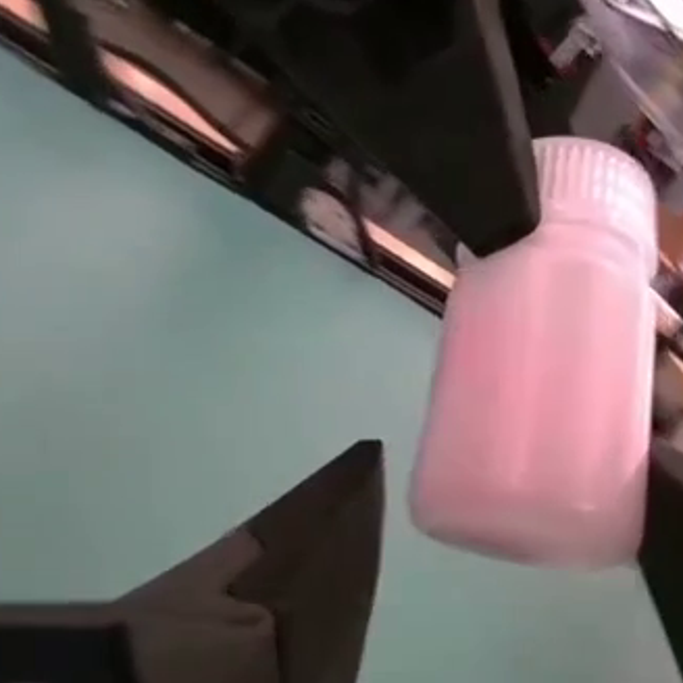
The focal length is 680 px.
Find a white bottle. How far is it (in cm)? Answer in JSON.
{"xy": [529, 482], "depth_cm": 9.4}
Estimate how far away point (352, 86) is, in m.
0.12
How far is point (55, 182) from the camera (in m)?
0.36
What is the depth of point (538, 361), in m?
0.10
